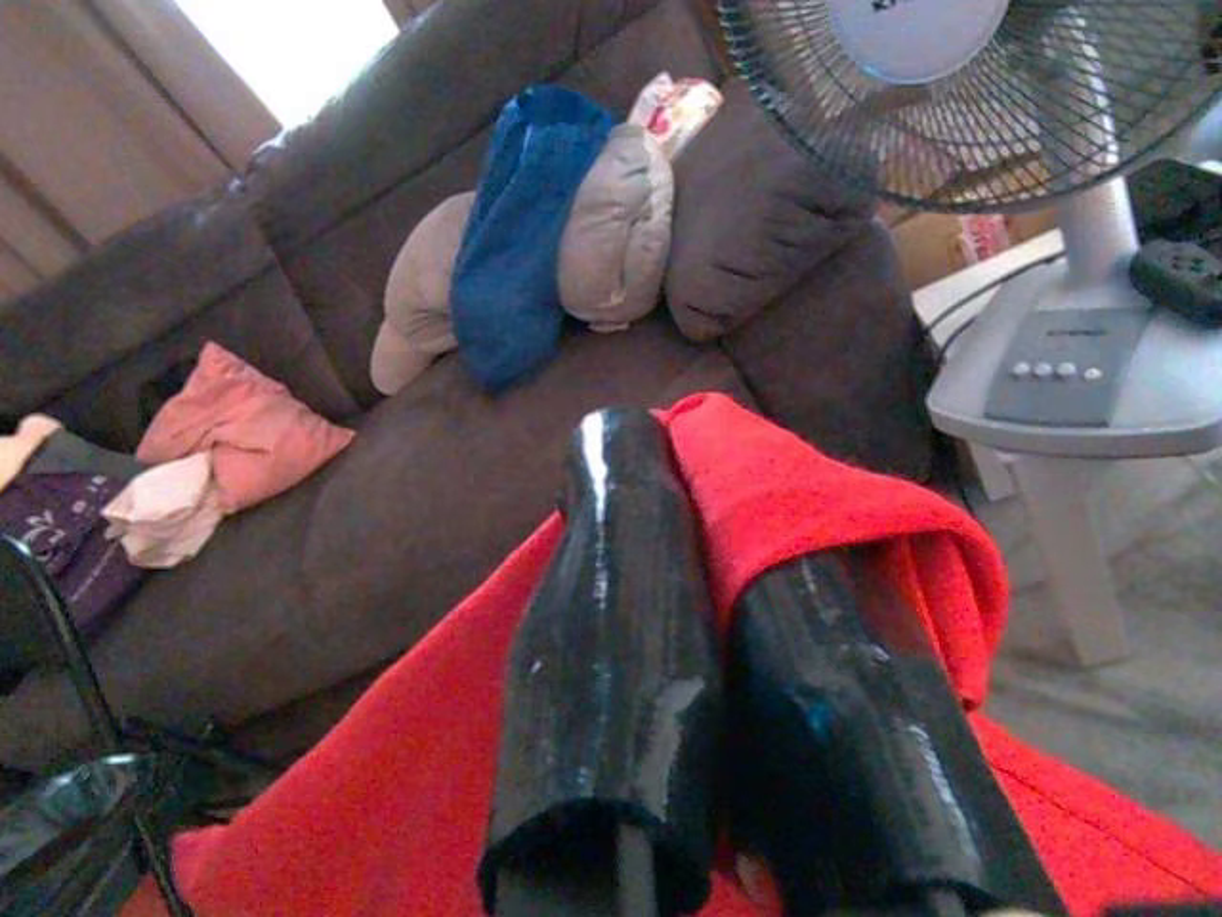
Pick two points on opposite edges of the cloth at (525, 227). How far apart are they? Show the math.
Physical size ~ 42.9 cm
Opposite edges: (484, 387), (561, 89)
Size in pixels = sqrt((561 - 484)**2 + (387 - 89)**2) = 308 px
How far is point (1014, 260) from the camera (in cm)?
89.3
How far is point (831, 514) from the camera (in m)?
0.062
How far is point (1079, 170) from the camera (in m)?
0.501
